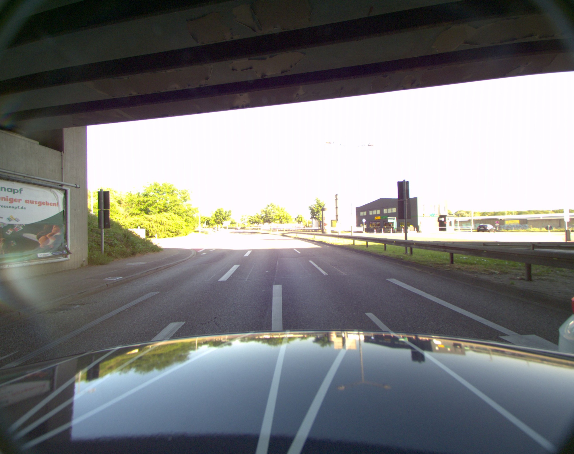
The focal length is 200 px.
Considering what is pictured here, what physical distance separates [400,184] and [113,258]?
14456 mm

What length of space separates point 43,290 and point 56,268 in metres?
2.25

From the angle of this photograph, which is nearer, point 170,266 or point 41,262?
point 41,262

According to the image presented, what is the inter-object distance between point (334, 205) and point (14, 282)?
2318 centimetres

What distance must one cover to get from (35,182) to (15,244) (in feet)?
6.53

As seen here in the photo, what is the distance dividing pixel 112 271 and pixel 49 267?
1.70 m

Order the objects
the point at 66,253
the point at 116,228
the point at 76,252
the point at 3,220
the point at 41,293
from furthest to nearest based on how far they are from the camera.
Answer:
the point at 116,228, the point at 76,252, the point at 66,253, the point at 3,220, the point at 41,293

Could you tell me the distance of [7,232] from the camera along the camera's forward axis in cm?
600

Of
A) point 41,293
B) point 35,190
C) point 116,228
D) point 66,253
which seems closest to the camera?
point 41,293

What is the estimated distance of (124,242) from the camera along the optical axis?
1241 centimetres

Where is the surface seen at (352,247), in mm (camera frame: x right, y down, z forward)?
(4569, 1255, 14210)

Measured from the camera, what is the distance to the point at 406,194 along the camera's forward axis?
941 cm

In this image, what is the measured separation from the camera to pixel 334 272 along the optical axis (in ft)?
24.6

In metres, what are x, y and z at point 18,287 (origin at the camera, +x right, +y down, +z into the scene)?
(-7.90, 1.71, 5.92)

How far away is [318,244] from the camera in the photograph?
19.7 m

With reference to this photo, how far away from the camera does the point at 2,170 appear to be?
19.6 ft

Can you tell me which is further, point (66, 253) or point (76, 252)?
point (76, 252)

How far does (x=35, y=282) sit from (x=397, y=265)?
41.3 feet

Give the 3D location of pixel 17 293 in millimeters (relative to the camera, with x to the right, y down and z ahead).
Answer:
(-7257, 1709, 5406)

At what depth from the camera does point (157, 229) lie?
4178cm

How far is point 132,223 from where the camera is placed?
4069cm

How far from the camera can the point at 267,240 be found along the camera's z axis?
29702 millimetres
